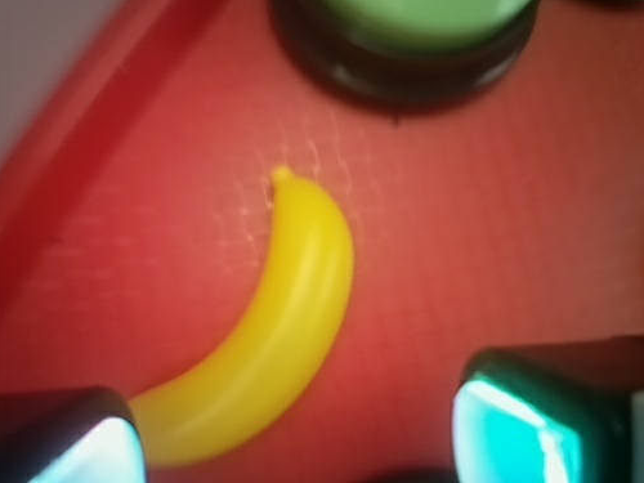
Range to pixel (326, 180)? about 12.8cm
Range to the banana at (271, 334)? about 10.3cm
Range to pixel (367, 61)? about 11.7cm
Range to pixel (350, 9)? about 10.7cm
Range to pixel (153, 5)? about 12.2cm
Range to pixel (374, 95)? about 12.6cm
